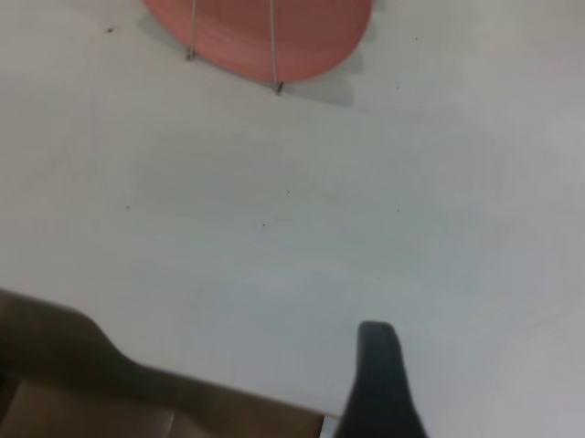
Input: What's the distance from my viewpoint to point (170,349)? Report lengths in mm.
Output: About 399 mm
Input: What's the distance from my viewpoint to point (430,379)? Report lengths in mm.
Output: About 408 mm
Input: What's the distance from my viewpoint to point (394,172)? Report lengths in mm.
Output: About 470 mm
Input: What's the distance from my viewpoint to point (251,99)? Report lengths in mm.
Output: About 484 mm
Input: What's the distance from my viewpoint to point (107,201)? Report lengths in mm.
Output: About 437 mm
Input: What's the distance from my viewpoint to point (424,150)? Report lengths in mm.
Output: About 481 mm
